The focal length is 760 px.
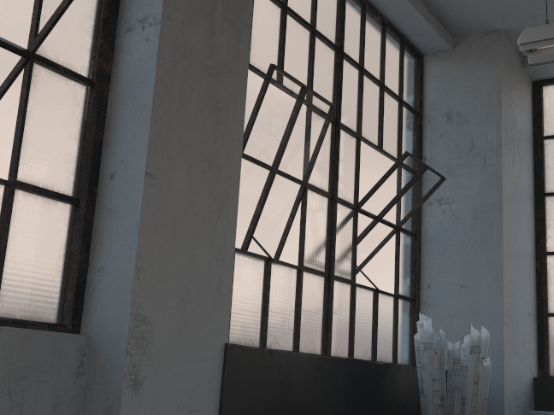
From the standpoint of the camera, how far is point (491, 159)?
5161mm

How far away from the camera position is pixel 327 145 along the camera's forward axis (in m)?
4.32

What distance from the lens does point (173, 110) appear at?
2.78m

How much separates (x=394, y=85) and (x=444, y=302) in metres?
1.51

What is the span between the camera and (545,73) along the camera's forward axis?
582 centimetres

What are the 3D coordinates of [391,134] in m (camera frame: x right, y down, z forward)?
(0.77, -0.49, 5.10)

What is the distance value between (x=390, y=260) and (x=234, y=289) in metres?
21.9

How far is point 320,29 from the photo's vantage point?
4.34m

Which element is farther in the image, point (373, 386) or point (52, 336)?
point (373, 386)

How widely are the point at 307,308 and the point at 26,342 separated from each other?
1883 mm

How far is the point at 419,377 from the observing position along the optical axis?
13.5ft

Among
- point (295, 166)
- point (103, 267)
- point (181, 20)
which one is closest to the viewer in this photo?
point (103, 267)

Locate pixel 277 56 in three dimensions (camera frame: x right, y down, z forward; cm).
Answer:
(0, -78, 392)

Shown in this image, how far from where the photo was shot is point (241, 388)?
302 centimetres

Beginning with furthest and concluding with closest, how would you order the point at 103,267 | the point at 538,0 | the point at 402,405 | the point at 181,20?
the point at 538,0 → the point at 402,405 → the point at 181,20 → the point at 103,267

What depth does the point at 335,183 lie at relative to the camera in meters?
4.32

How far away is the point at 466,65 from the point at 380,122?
936mm

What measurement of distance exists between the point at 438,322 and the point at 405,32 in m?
2.00

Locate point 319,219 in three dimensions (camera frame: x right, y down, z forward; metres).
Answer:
(0.23, 0.06, 4.18)

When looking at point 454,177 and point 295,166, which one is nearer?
point 295,166

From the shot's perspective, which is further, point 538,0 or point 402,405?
point 538,0

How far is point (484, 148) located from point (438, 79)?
650 mm

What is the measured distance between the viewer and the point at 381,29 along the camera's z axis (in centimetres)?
508
